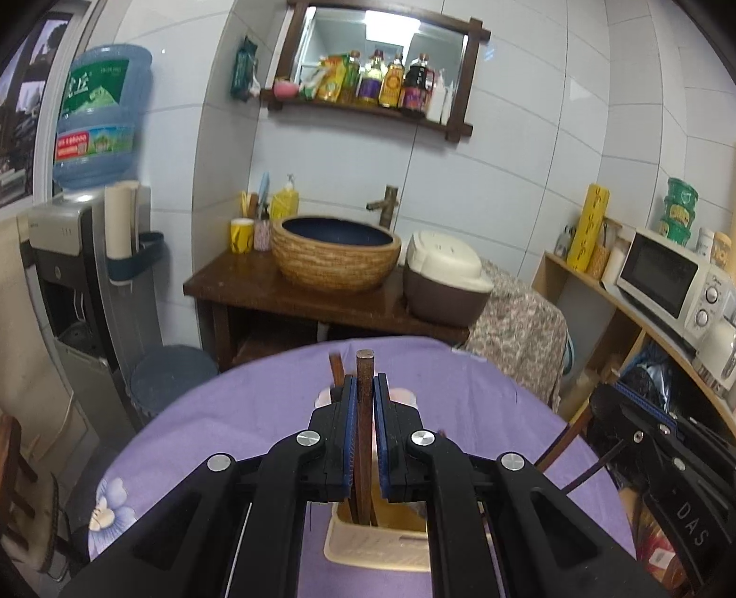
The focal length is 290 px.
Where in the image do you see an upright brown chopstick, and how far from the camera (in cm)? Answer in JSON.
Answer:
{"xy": [365, 358], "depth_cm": 11.9}

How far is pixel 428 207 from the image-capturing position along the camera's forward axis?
1049mm

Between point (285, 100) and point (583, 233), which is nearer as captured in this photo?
point (285, 100)

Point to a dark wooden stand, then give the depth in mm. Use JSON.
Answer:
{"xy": [288, 289], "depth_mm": 750}

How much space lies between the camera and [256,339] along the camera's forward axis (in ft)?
3.055

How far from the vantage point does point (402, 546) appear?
15.7cm

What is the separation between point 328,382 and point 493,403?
303 millimetres

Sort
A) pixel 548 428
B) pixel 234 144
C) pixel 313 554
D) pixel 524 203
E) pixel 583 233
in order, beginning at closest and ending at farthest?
pixel 313 554 < pixel 548 428 < pixel 234 144 < pixel 583 233 < pixel 524 203

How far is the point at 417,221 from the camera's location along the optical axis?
1073 millimetres

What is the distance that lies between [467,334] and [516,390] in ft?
0.793

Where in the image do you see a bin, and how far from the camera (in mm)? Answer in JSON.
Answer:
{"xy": [174, 379], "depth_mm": 670}

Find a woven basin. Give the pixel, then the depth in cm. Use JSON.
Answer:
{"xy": [335, 253], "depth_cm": 67.5}

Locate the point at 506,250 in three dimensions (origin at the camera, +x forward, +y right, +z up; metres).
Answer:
(1.120, 0.587, 0.210)

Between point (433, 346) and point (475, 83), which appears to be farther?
point (475, 83)

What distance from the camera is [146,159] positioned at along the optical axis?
1.846 feet

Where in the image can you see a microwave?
(665, 276)

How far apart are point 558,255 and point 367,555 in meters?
1.288

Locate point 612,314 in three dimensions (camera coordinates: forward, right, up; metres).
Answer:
(0.823, 0.944, -0.049)

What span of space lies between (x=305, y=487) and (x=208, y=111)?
83.8 cm

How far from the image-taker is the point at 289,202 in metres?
0.964

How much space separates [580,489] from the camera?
0.300 meters

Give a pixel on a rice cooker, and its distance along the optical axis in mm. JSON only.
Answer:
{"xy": [447, 280], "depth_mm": 645}

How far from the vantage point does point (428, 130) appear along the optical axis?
0.916 metres
